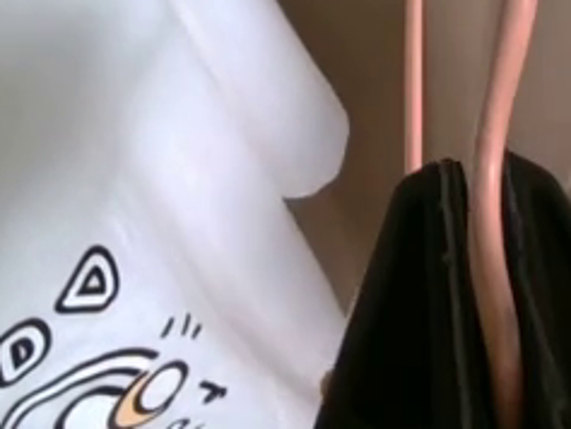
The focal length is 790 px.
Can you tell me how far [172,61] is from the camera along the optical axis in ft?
1.229

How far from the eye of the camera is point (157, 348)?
435mm

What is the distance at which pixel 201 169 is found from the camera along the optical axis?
0.429 m

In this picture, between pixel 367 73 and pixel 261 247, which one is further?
pixel 367 73

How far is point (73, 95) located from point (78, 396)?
0.159 meters

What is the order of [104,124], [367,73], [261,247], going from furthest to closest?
1. [367,73]
2. [261,247]
3. [104,124]

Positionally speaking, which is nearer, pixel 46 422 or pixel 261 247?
pixel 46 422

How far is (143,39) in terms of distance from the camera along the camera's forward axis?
351mm

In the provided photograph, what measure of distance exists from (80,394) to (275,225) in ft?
0.626

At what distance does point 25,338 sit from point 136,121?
0.102m

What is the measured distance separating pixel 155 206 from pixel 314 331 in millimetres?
355

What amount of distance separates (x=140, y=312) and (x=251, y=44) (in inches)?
5.87

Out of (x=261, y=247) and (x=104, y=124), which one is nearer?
(x=104, y=124)

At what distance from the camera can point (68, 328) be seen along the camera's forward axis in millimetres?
367

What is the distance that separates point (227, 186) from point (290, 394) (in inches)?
10.49

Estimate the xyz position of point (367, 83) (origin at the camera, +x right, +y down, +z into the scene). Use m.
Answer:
(0.076, -0.120, 0.719)

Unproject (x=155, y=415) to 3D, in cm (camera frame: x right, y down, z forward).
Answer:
(-7.5, 11.9, 48.6)

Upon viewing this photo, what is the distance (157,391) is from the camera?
46.6 cm

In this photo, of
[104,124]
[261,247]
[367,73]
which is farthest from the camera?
[367,73]

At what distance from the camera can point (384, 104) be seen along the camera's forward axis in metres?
0.749

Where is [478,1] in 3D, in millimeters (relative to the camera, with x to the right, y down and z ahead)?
(176, -196, 709)

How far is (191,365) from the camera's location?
1.557ft

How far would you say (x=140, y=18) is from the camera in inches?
13.54
